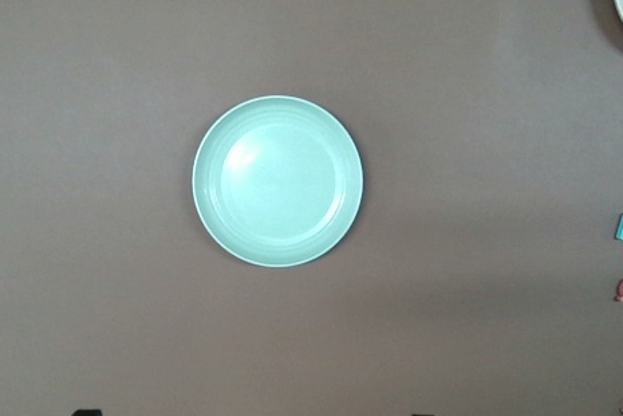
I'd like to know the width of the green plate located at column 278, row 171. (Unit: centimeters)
about 19.9 cm
